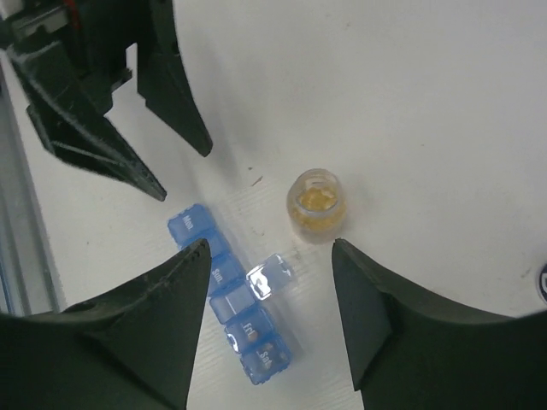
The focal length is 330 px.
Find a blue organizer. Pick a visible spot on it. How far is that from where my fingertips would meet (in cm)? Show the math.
Where the fingertips would meet: at (271, 246), depth ~ 14.9 cm
Blue organizer: at (236, 294), depth ~ 30.4 cm
Ahead = object depth - fingertip depth = 30.4 - 14.9 = 15.5 cm
Right of the fingertips ~ -3.4 cm
Down from the fingertips ~ 6.2 cm
Distance = sqrt(ahead**2 + right**2 + down**2) = sqrt(15.5**2 + (-3.4)**2 + 6.2**2) = 17.0 cm
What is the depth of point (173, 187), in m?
0.359
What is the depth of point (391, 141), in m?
0.345
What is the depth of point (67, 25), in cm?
18.0
